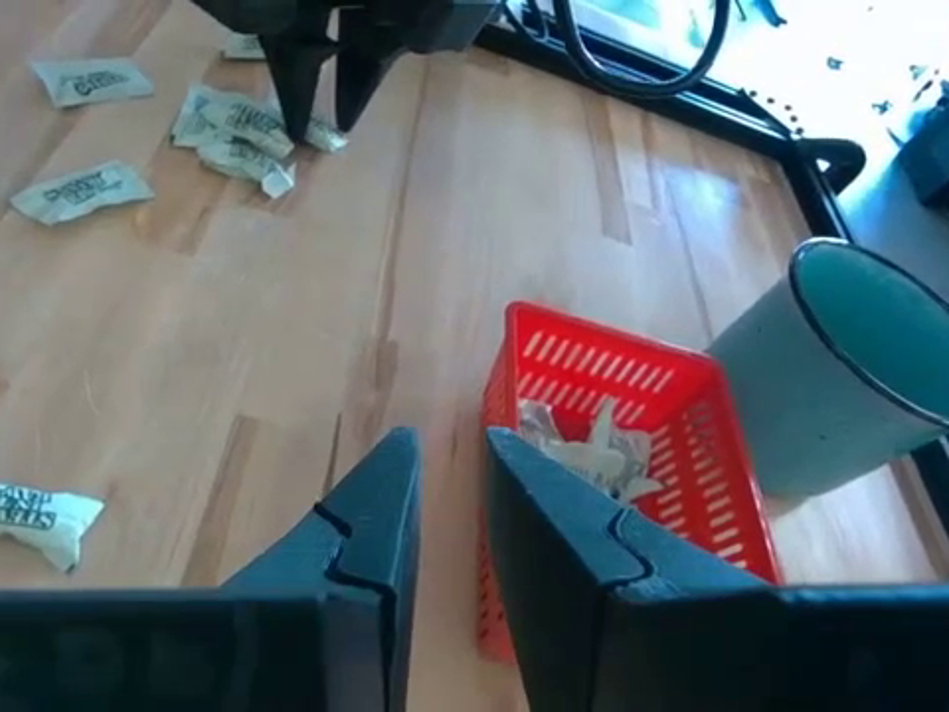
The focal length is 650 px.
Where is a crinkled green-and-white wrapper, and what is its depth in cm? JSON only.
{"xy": [101, 186], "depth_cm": 32.0}
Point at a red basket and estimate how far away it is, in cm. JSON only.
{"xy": [572, 362], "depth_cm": 30.6}
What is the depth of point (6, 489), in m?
0.221
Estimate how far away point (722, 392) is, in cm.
29.6
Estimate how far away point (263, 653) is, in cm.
3.6
